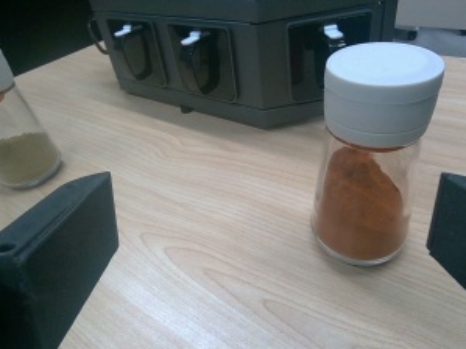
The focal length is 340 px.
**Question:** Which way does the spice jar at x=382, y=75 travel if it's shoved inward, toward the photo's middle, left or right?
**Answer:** left

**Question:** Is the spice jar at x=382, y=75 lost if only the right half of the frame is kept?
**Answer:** no

